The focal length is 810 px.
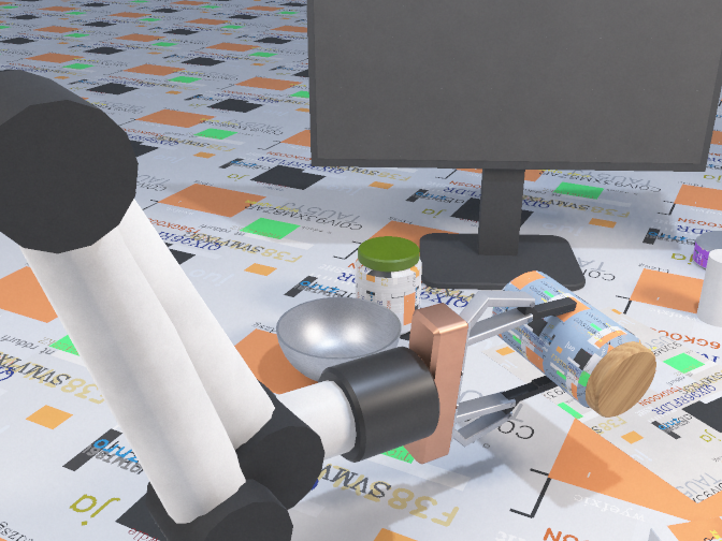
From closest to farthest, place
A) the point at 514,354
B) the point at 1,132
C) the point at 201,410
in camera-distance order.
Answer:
the point at 1,132 < the point at 201,410 < the point at 514,354

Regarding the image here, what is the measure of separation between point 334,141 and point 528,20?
11.35 inches

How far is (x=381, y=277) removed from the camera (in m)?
0.93

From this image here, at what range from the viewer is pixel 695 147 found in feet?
3.50

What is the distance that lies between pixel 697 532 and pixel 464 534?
184 millimetres

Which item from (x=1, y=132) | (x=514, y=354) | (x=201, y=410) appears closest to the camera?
(x=1, y=132)

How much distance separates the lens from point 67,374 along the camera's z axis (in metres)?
0.90

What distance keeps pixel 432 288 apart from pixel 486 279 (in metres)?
0.07

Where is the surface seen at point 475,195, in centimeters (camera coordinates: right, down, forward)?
(19.7, -12.9, 140.3)

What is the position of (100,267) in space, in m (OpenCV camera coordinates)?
(-0.132, -0.001, 0.411)

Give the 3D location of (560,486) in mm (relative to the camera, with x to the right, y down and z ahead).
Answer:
(179, 195, 734)

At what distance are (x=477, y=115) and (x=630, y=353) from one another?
48.8 cm

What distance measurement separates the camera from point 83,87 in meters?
2.13

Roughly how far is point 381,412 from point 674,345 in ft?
1.65

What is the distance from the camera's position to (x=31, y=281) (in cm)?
110.5

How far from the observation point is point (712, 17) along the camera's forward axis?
3.267 feet

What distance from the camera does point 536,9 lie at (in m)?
1.00

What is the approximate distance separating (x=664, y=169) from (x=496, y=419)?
52.9 cm

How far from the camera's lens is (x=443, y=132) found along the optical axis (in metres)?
1.07

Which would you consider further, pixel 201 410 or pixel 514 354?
pixel 514 354

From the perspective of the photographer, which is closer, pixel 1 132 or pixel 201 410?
pixel 1 132

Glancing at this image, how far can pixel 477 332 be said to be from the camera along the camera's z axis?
2.142ft

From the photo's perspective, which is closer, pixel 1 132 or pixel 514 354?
pixel 1 132
